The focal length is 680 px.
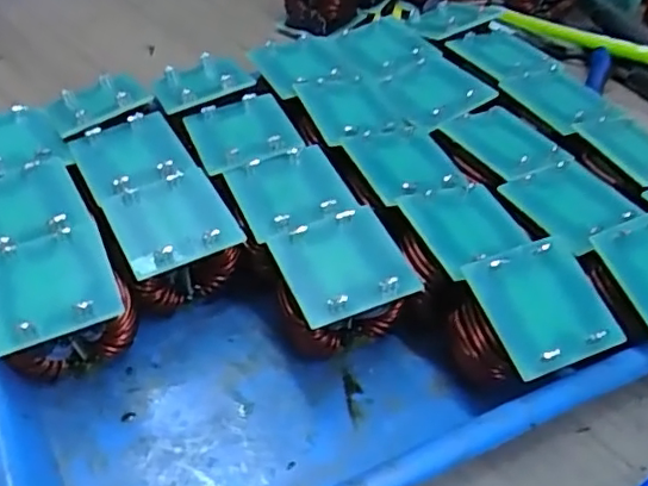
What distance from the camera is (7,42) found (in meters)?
0.460

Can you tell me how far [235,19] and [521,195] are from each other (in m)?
0.263

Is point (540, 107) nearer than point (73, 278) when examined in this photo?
No

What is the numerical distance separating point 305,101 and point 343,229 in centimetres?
9.5

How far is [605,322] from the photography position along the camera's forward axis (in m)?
0.247

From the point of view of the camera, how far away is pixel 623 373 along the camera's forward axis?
0.828 feet

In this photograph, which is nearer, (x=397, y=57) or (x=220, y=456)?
(x=220, y=456)

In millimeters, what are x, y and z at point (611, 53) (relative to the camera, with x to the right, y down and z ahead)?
(183, -120, 453)

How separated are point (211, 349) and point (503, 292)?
0.120m

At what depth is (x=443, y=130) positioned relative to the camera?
1.081ft

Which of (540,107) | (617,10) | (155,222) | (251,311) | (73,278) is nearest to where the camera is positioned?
(73,278)

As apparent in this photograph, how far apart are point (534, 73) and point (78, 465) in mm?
292

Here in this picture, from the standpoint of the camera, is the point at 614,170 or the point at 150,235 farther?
the point at 614,170

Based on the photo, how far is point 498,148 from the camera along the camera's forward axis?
1.061 feet

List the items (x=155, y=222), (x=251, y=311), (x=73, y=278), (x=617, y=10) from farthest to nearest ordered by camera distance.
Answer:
(x=617, y=10), (x=251, y=311), (x=155, y=222), (x=73, y=278)

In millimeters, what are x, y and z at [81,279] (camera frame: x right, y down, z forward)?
(-87, 13, 240)

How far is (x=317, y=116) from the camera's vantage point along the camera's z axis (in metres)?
0.330

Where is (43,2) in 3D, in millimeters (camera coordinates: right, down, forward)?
(-204, -174, 499)

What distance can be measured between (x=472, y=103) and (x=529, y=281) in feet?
0.392

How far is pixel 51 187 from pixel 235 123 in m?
0.090

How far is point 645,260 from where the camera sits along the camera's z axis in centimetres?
26.5

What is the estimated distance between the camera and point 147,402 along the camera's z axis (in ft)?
0.849

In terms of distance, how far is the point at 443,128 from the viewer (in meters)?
0.330
